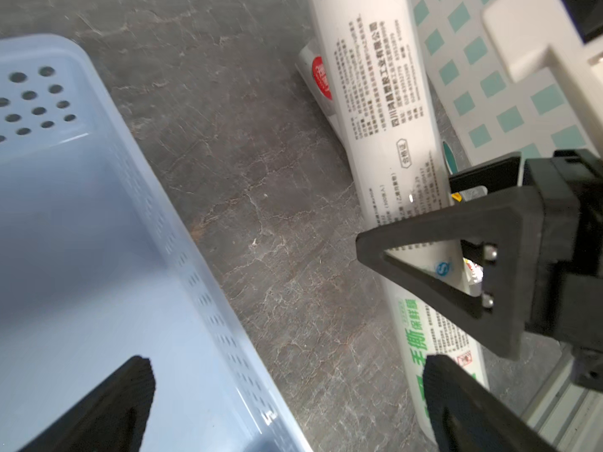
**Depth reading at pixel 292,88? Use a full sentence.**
From the look of it, pixel 292,88 is 13 in from the camera.

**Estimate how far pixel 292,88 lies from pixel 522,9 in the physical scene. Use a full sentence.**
As the crow flies, pixel 522,9 to pixel 292,88 is 10 in.

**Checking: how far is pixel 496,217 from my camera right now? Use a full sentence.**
The depth of pixel 496,217 is 4 in.

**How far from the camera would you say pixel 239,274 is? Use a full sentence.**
Seen from the camera, pixel 239,274 lies at a depth of 10 in.

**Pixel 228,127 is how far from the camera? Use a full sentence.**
Measured from the camera, pixel 228,127 is 11 in away.

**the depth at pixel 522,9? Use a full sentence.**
The image puts pixel 522,9 at a depth of 4 in.

